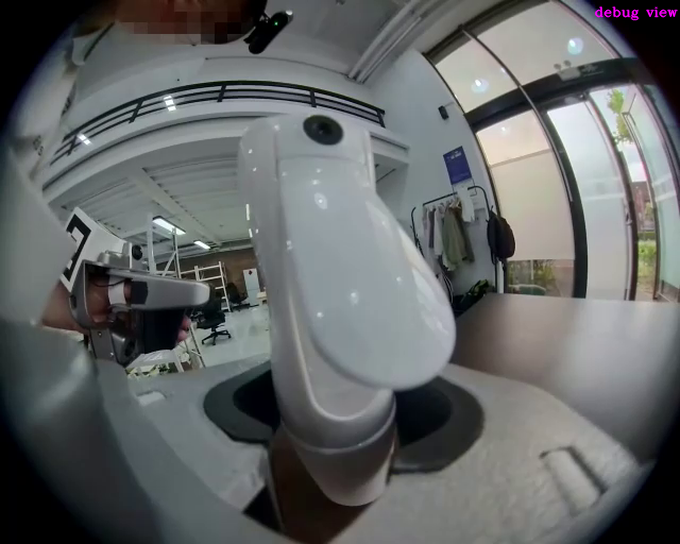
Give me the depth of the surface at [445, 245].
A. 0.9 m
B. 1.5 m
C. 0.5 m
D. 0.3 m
B.
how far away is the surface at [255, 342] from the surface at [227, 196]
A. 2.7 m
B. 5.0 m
A.
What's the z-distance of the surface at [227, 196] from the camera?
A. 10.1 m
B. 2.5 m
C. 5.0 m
B.
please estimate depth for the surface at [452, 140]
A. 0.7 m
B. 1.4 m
B.
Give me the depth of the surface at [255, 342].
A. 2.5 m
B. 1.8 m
A.
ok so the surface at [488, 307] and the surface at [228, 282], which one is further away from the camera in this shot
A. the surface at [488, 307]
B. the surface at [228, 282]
B.
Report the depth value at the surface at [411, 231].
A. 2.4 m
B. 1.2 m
A.
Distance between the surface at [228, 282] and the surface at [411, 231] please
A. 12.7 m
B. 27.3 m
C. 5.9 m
C.
